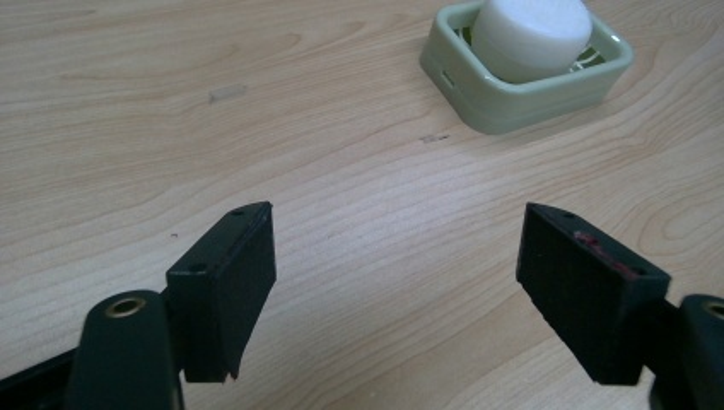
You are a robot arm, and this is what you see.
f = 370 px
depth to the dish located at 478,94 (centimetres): 22
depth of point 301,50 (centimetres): 25
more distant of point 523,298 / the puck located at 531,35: puck located at 531,35
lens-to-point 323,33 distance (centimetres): 26
